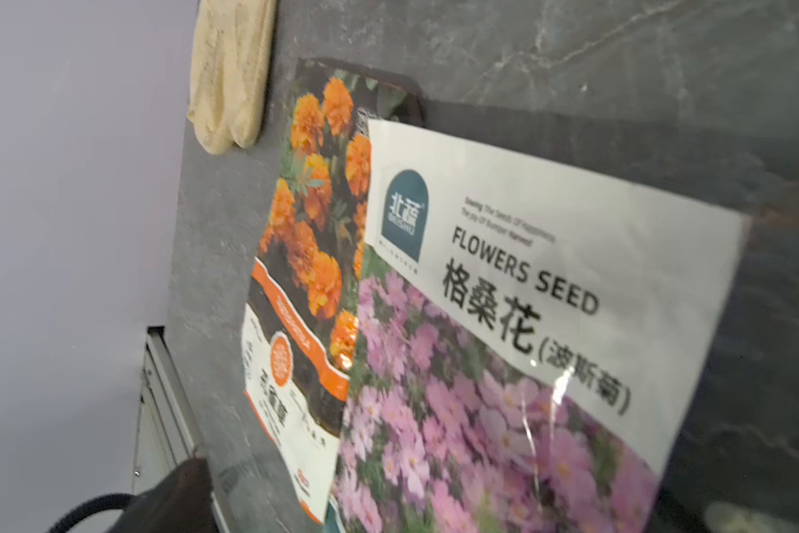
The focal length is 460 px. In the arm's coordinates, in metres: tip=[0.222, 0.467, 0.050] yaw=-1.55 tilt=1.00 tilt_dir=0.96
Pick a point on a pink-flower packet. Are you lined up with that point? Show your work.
Pink-flower packet: pixel (497, 433)
Going straight down, the gripper lands at: (502, 453)
Offset right in the image ≈ -0.001 m
Offset up in the image ≈ 0.004 m
Image right, in the arm's axes = (cos(yaw), sin(yaw)) = (cos(-1.55), sin(-1.55)) = (0.021, -1.000)
Image up, in the arm's axes = (-sin(yaw), cos(yaw)) = (1.000, 0.021)
Move = offset right * image right + offset up * image up = -0.001 * (0.021, -1.000) + 0.004 * (1.000, 0.021) = (0.004, 0.001) m
Target = tip + move = (0.222, 0.467) + (0.004, 0.001) = (0.226, 0.468) m
Distance to move = sqrt(0.004^2 + 0.001^2) = 0.004 m
Lined up (within 0.02 m)? 0.004 < 0.02, so yes
